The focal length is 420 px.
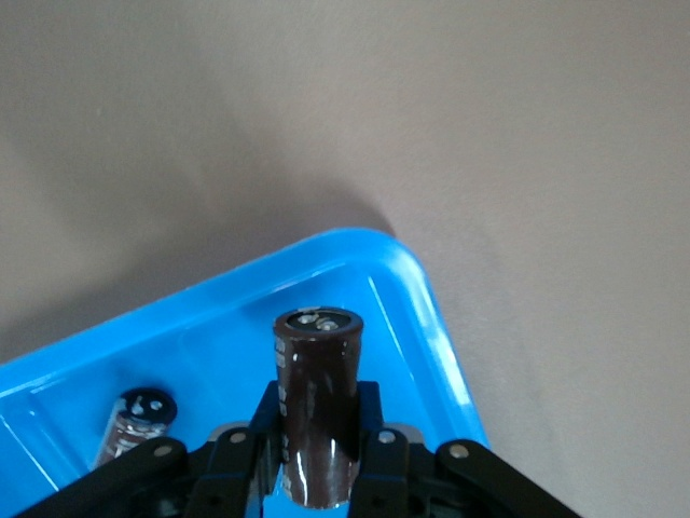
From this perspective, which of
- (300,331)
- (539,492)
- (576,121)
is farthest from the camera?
(576,121)

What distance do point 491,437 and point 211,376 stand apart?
0.165 metres

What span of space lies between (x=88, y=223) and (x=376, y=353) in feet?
0.519

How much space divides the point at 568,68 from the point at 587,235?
8.2cm

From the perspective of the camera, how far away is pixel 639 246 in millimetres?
218

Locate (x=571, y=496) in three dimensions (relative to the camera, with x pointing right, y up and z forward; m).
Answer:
(0.141, -0.147, 0.261)

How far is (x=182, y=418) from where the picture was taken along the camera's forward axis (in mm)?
228

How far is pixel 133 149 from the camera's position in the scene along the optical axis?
7.61 inches

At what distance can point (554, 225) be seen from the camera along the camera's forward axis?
0.699ft

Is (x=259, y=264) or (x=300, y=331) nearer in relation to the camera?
(x=300, y=331)

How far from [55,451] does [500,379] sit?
25.3 centimetres

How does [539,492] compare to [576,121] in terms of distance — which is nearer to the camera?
[539,492]

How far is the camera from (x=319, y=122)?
0.194 meters

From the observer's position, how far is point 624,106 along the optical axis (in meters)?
0.198

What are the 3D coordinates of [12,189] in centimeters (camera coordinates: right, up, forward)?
(-15.9, 3.5, 19.6)

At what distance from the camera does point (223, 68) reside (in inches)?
7.32

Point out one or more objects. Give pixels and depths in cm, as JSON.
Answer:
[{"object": "dark brown electrolytic capacitor", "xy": [315, 416], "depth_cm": 13.1}]

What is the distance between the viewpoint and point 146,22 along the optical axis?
0.588ft
